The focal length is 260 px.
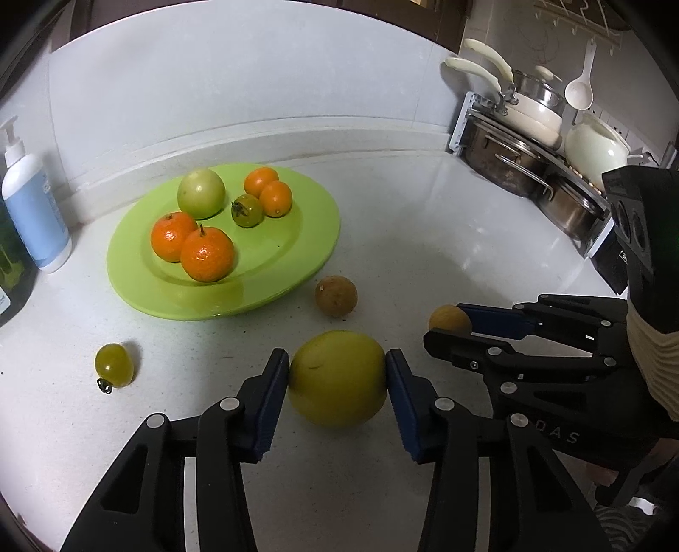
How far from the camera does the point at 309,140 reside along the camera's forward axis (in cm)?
34.5

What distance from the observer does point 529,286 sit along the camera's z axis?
0.245m

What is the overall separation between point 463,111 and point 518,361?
57.5 cm

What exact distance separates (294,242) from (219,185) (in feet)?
0.318

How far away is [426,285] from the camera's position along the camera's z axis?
0.217 m

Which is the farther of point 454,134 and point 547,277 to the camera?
point 454,134

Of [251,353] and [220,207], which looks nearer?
[251,353]

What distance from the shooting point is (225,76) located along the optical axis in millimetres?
219

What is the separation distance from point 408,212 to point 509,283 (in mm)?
146

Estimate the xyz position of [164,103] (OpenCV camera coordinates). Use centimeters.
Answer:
(-20.4, -21.9, 19.9)

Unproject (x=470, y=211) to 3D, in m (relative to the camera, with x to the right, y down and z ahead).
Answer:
(0.196, -0.111, 0.331)

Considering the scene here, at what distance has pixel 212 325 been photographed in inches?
6.46

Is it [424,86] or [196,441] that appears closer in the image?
[196,441]

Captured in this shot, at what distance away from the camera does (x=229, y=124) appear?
27.4 centimetres

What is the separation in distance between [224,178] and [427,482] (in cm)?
33.9

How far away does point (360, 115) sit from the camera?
371 millimetres

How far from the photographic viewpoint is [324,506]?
0.102m

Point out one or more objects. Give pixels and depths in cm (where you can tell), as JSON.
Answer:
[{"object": "white pump bottle", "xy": [33, 204]}, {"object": "green tomato", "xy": [114, 364]}, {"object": "large yellow-green fruit", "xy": [337, 377], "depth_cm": 10.2}, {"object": "green plate", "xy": [293, 263], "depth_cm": 19.1}, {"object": "pale green apple", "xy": [201, 193], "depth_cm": 20.6}]
